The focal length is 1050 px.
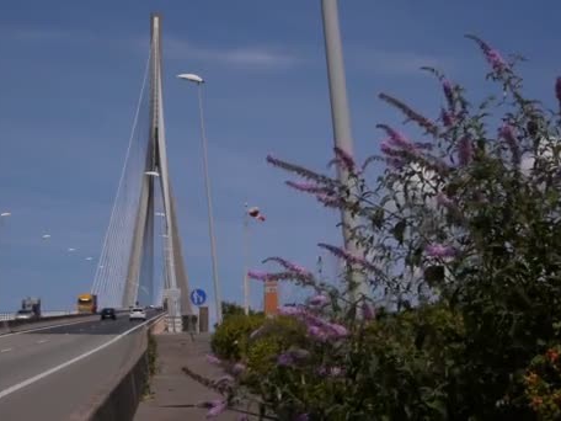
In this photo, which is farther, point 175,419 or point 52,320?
point 52,320

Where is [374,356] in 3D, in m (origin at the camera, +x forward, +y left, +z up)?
(6.35, -0.57, -0.88)

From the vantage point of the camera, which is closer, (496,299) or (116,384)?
(496,299)

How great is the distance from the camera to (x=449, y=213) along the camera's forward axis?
613 cm

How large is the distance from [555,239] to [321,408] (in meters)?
1.82

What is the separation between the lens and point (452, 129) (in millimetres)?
6478

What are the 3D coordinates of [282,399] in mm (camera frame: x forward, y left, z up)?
(6859, -12, -1234)

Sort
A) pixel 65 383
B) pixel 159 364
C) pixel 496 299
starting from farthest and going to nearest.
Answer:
pixel 159 364 → pixel 65 383 → pixel 496 299

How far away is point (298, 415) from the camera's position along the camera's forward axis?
6.72 meters

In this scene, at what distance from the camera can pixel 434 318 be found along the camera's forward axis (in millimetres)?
6561

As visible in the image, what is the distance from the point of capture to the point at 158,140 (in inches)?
2752

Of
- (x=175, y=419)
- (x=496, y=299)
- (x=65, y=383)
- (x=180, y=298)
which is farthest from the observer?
(x=180, y=298)

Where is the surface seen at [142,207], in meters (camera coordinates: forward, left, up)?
(73.48, 9.73, 0.22)

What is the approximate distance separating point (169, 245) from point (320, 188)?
62.2 m

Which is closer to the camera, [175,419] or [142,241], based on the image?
[175,419]

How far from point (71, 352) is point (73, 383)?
46.9 feet

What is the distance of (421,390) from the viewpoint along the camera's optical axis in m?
6.24

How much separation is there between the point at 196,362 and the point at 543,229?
22772 millimetres

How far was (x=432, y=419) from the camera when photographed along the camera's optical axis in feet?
20.6

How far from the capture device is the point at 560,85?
633 cm

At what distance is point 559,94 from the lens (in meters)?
6.30

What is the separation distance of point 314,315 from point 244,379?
70 centimetres

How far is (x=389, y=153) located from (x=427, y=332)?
1.14 meters
